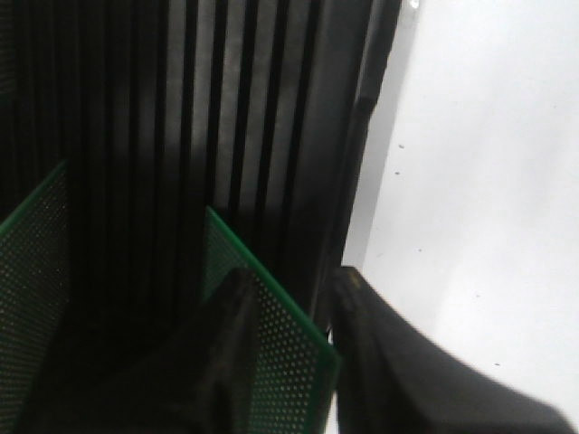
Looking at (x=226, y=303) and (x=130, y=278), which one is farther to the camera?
(x=130, y=278)

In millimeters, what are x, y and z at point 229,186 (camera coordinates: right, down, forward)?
(-21, -4, 152)

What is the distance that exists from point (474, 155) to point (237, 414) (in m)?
0.115

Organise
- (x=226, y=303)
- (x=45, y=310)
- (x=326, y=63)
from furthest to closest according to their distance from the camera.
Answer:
(x=45, y=310)
(x=326, y=63)
(x=226, y=303)

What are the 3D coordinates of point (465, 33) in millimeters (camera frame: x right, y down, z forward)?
(59, -55, 150)

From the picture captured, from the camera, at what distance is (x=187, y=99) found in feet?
0.489

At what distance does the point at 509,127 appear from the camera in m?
0.152

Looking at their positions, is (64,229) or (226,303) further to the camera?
(64,229)

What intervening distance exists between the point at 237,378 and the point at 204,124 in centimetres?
8.8

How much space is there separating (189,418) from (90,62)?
0.133 metres

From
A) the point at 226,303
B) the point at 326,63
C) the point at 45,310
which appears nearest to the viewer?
the point at 226,303

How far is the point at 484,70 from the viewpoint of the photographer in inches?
5.92

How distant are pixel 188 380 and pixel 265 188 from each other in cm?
8.9

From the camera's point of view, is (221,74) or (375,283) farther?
(375,283)

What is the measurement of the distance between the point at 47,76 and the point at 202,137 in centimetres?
5.9

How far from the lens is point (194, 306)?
16.8 cm

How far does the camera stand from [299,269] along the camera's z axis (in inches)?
5.96

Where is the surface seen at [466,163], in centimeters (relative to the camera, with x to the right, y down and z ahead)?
(6.2, -1.2, 15.8)

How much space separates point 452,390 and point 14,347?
12.7 cm

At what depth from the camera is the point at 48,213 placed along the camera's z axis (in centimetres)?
15.2

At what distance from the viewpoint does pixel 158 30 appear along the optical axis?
144 mm

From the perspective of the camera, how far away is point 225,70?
142 mm

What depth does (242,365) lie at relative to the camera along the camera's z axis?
0.094 m
